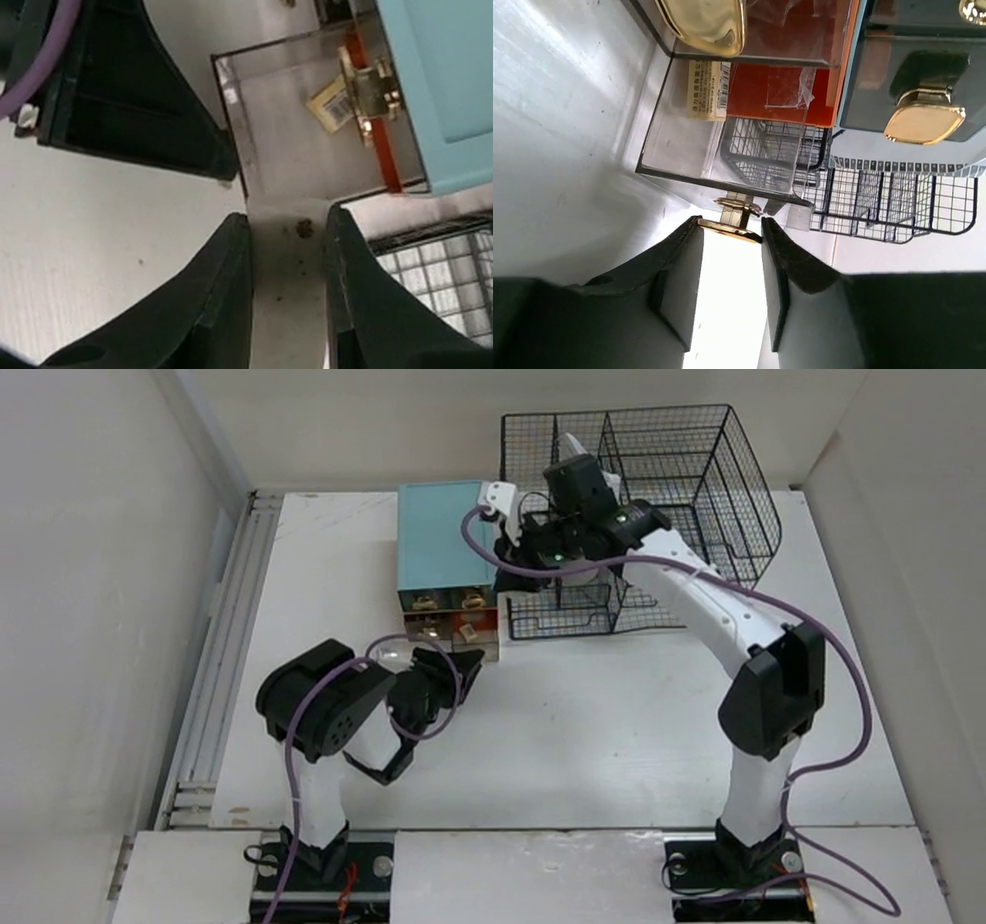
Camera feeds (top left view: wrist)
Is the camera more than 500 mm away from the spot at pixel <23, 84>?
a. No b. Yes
a
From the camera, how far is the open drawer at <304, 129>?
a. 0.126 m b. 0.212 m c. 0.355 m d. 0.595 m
c
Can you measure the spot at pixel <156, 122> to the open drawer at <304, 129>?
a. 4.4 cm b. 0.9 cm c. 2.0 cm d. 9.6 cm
d
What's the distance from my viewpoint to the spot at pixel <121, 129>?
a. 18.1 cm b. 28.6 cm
b
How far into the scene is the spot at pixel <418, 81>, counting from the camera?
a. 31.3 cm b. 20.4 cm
b
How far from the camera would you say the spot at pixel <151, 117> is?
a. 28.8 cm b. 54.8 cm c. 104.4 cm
a
